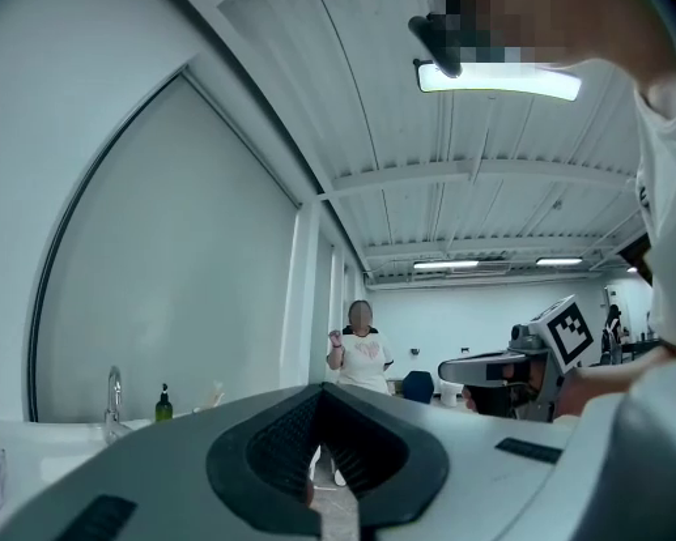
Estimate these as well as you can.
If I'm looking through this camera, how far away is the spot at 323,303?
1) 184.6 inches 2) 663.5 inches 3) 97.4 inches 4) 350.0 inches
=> 3)
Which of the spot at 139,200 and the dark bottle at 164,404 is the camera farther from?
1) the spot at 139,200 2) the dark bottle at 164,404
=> 1)
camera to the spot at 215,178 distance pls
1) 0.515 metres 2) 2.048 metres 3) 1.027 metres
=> 3)
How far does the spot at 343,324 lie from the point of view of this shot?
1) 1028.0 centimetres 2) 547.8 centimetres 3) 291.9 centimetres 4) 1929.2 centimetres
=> 3)
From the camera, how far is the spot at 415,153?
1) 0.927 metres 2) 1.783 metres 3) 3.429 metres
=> 2)
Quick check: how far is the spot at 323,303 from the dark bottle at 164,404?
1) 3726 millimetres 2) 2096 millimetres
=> 2)
